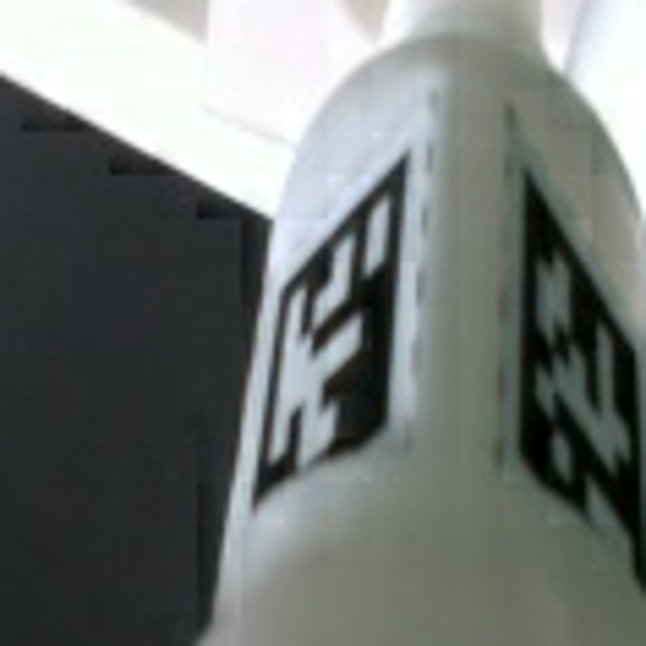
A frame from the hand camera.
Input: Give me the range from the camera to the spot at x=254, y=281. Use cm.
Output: Close to 24.4 centimeters.
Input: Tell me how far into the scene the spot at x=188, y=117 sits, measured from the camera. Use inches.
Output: The depth is 7.3 inches.
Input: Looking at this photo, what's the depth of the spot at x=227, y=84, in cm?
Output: It's about 17.5 centimeters away.
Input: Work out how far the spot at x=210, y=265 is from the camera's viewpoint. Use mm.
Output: It's 243 millimeters away.
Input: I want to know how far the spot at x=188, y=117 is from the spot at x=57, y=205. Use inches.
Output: approx 2.8 inches
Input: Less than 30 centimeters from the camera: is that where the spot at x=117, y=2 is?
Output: yes
